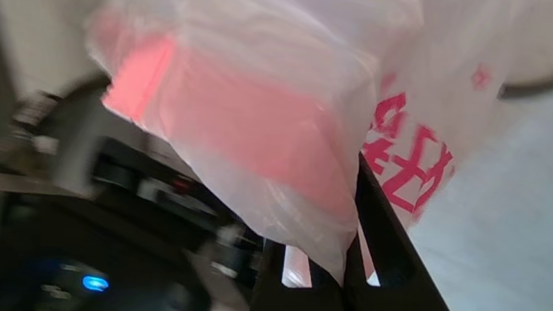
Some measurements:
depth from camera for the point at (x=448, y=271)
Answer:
88.8 centimetres.
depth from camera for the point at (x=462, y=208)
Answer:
77.6 centimetres.
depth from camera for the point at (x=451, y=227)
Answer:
81.3 centimetres.
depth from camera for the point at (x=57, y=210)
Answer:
47.2 centimetres.
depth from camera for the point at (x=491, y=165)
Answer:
70.2 centimetres.
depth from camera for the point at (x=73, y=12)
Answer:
78.7 centimetres.
